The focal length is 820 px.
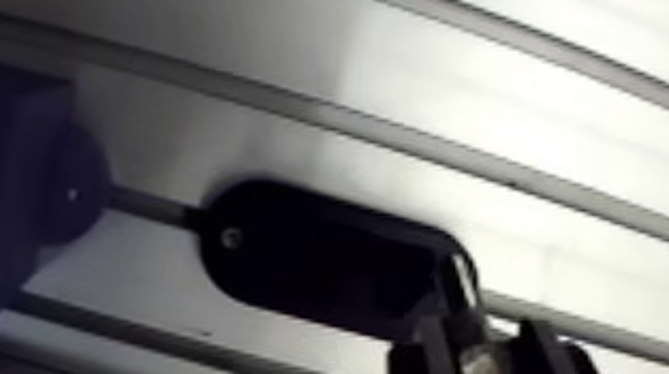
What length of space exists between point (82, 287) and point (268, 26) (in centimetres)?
11.9

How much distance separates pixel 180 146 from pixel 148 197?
0.024 m

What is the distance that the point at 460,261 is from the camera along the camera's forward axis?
0.294m

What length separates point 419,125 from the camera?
0.296 metres

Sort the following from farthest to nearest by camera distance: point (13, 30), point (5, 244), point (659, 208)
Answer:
point (659, 208) > point (13, 30) > point (5, 244)

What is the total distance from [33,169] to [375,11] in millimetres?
129

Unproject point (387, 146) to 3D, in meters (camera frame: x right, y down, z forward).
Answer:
(0.020, -0.015, 0.302)

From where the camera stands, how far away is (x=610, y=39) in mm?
295

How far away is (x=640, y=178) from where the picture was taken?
1.004 ft

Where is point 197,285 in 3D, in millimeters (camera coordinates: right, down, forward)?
(-51, 36, 302)

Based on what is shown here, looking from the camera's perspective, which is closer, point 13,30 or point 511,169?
point 13,30

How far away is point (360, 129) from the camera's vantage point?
30.3 centimetres

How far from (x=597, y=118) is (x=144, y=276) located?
0.181 meters

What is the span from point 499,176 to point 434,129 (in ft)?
0.113

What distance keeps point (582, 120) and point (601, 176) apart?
0.076 ft

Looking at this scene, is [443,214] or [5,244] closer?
[5,244]

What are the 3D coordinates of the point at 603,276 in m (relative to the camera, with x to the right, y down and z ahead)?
(0.107, 0.034, 0.312)

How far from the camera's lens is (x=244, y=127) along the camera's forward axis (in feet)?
0.958

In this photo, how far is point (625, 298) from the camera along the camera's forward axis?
0.315m

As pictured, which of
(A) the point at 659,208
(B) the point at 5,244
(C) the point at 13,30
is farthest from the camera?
(A) the point at 659,208

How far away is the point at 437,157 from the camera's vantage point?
12.08 inches

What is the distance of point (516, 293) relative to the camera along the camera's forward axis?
12.23 inches
